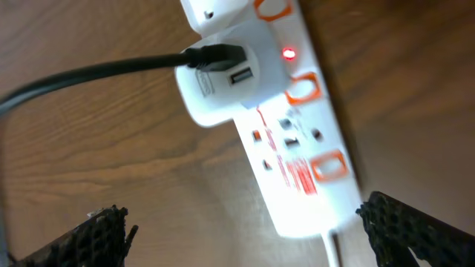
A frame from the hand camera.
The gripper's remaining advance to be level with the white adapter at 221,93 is 63 mm.
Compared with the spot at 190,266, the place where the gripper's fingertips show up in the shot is higher.
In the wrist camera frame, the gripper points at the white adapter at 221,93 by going up.
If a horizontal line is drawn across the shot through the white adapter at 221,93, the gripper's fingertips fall below it.
